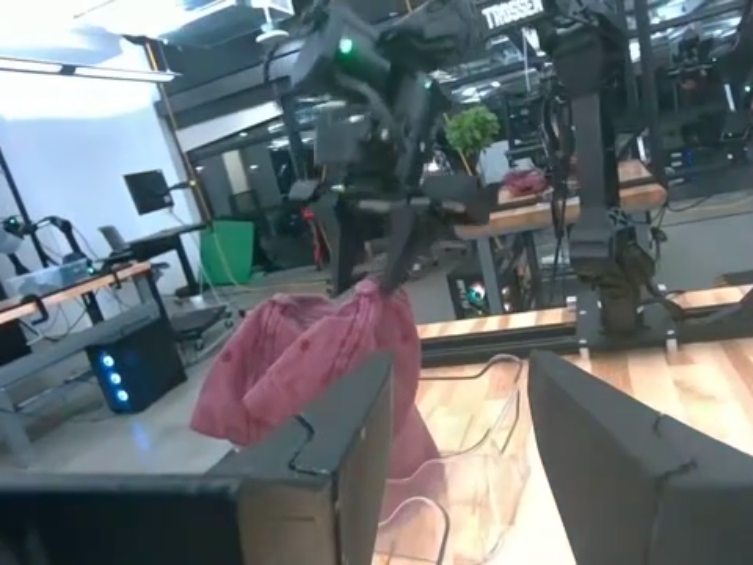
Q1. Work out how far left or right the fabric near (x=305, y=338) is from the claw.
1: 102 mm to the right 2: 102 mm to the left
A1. 2

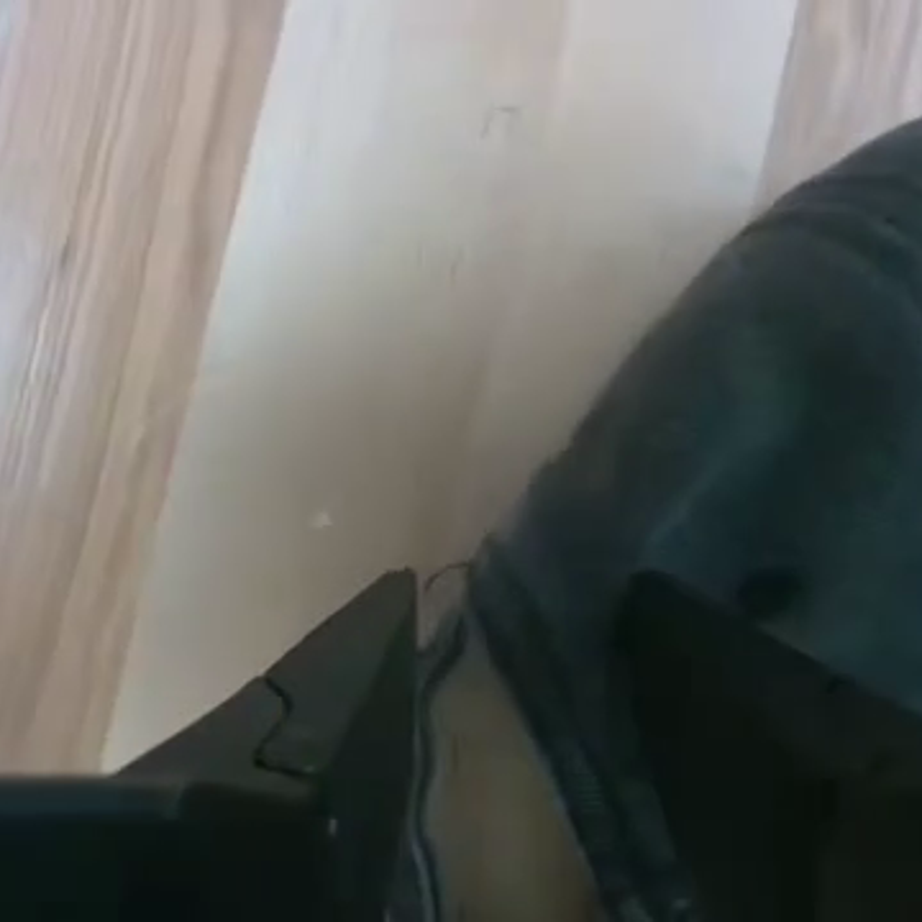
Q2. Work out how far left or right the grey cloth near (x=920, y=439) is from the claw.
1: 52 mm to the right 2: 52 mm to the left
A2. 1

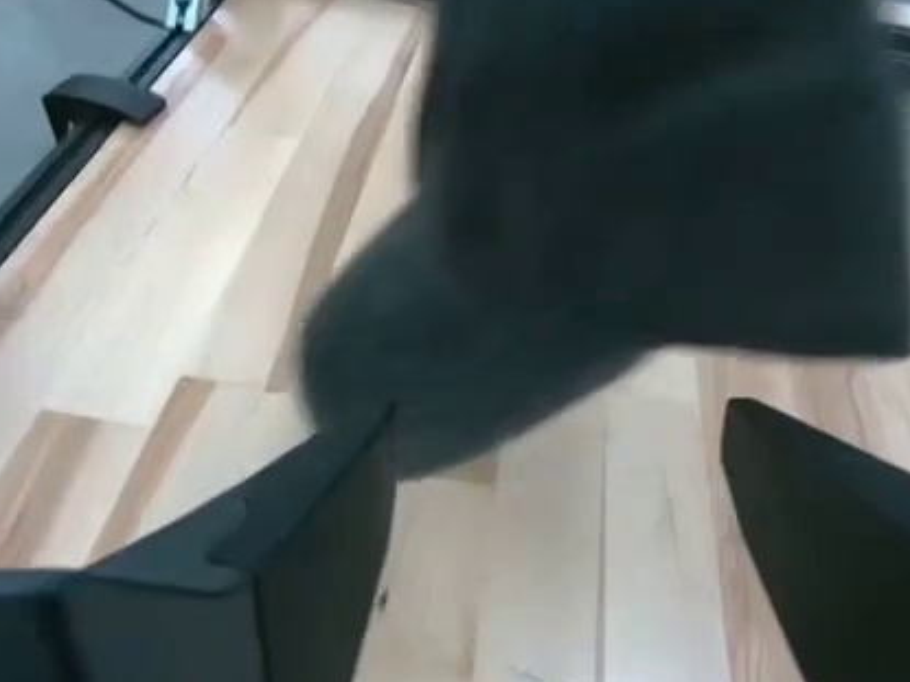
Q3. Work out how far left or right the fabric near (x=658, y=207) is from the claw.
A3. 12 mm to the right

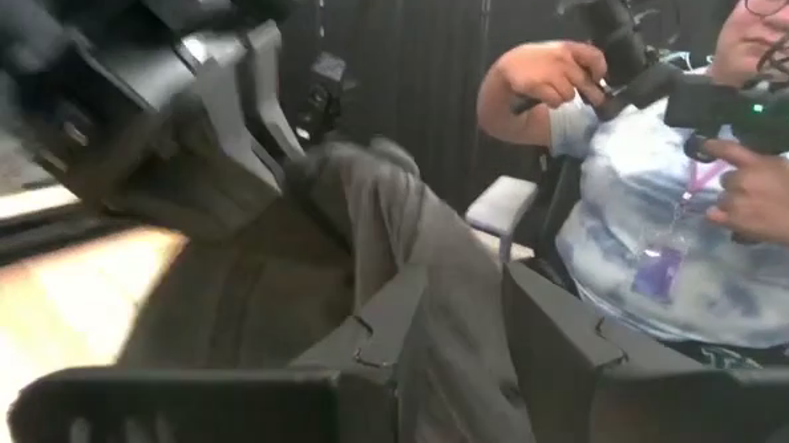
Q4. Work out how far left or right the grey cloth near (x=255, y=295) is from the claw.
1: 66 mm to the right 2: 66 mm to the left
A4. 2

